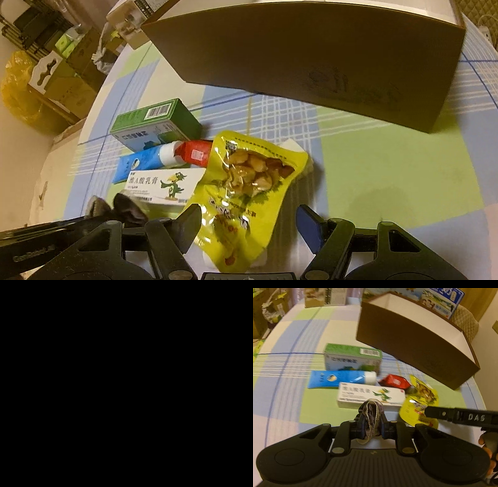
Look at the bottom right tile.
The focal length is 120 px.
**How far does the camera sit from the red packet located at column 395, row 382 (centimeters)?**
23.3cm

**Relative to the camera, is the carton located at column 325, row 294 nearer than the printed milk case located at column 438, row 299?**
Yes

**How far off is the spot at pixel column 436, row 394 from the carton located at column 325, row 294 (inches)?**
21.0in

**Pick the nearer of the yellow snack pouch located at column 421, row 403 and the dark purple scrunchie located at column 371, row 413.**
The dark purple scrunchie

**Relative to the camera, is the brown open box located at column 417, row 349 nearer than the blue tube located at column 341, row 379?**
No

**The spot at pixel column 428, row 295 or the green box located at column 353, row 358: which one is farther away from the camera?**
The spot at pixel column 428, row 295

